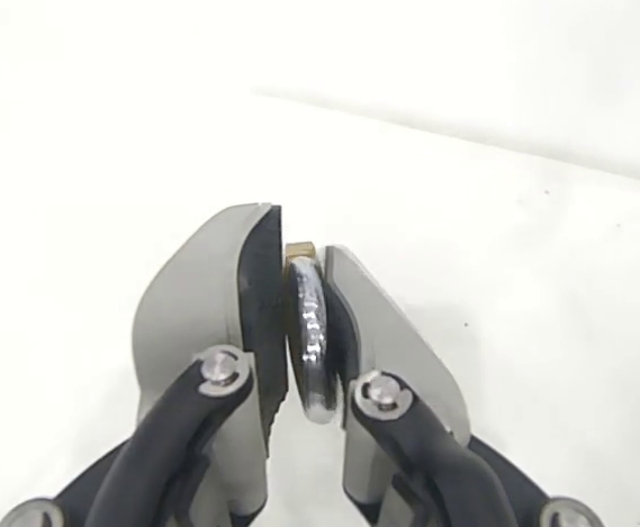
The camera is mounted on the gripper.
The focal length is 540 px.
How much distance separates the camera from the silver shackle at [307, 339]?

It's 3.6 in away.

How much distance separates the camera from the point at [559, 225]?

It's 6.8 in away.

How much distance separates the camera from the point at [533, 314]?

It's 6.6 in away.

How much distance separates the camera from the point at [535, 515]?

It's 2.8 in away.

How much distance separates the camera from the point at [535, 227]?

It's 6.8 in away.

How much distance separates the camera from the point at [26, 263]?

It's 7.0 in away.

